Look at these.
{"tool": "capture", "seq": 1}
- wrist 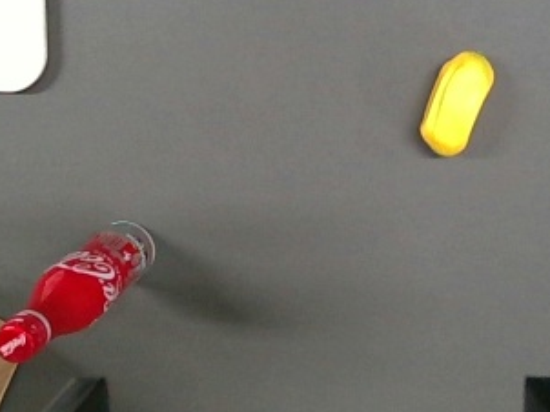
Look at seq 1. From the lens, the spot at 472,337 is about 62 cm away.
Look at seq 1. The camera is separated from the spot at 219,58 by 59 cm.
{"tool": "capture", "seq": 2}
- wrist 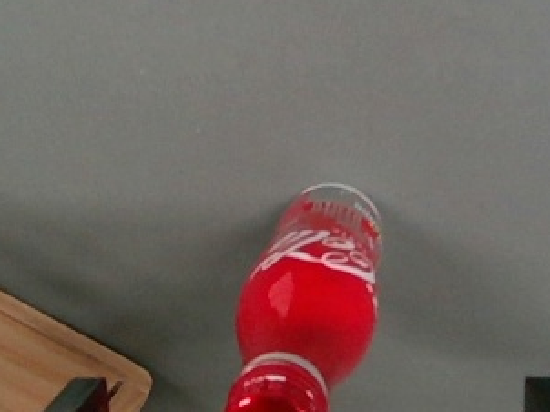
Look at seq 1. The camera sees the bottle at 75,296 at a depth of 53 cm.
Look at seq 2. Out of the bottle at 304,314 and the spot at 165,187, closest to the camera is the bottle at 304,314.
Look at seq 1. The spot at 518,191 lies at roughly 57 cm from the camera.
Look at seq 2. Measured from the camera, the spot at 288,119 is 36 cm away.
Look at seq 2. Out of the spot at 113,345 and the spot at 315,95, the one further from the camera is the spot at 113,345.
